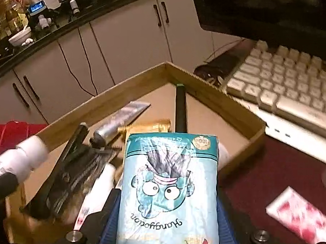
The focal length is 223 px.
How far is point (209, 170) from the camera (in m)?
0.116
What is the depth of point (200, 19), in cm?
36.7
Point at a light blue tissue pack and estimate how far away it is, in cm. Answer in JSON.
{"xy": [170, 180], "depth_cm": 11.4}
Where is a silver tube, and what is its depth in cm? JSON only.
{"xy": [120, 119], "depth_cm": 29.4}
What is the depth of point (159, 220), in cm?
10.2
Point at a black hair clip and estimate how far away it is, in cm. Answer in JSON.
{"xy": [76, 173], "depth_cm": 22.6}
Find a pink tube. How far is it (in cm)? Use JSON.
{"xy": [307, 223], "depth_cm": 16.1}
